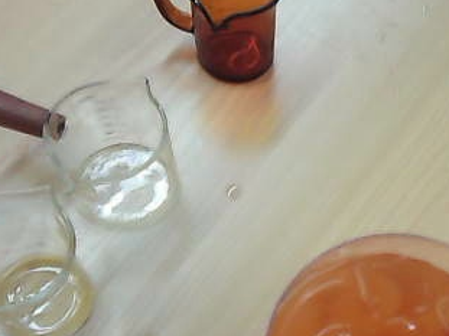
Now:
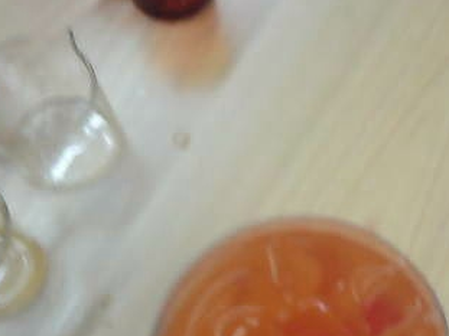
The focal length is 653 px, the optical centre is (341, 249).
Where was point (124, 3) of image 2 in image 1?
[190, 63]
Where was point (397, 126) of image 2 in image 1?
[437, 196]
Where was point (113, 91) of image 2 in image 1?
[172, 142]
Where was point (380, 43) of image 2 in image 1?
[424, 121]
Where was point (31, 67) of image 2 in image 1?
[98, 113]
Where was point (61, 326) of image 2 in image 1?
out of view
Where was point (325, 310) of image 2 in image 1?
[412, 331]
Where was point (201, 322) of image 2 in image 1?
[298, 330]
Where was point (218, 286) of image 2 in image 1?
[316, 298]
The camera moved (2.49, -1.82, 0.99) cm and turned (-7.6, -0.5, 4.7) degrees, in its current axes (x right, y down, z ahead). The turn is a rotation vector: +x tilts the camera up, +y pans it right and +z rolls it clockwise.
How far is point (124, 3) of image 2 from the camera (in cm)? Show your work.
Match in image 1: (190, 63)
Lens distortion: small
Without the rotation = (190, 63) rotated by (7.6, 0.5, -4.7) degrees = (170, -21)
Shift in x = 170 − 124 = 46 px
Pixels from centre = 170 − 341 = -171 px
Depth = (focal length × move right − pixels from centre × move ahead) / shift = (653 × 2.49 − (-171) × 0.99) / 46 = (1625.97 − (-169.29)) / 46 = 1795.26 / 46 = 39.0 cm
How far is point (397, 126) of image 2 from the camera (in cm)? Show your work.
Match in image 1: (437, 196)
Lens distortion: small
Without the rotation = (437, 196) rotated by (7.6, 0.5, -4.7) degrees = (437, 99)
Shift in x = 437 − 397 = 40 px
Pixels from centre = 437 − 341 = 96 px
Depth = (focal length × move right − pixels from centre × move ahead) / shift = (653 × 2.49 − 96 × 0.99) / 40 = (1625.97 − 95.04) / 40 = 1530.93 / 40 = 38.3 cm
